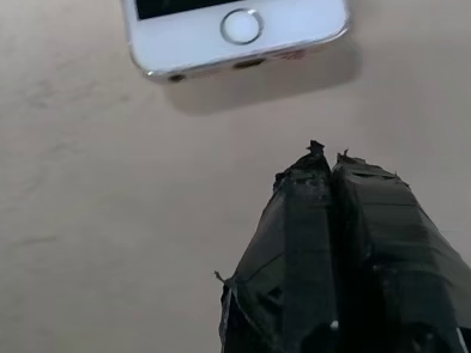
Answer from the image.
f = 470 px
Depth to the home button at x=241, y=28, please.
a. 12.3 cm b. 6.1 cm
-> a
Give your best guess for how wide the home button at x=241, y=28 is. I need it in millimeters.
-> 11 mm
